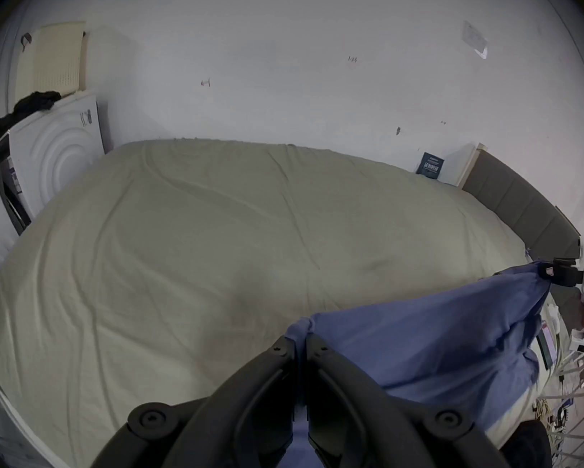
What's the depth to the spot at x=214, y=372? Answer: 0.196 m.
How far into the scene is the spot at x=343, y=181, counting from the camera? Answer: 0.645 m.
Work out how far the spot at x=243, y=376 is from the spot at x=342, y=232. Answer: 0.390 m.
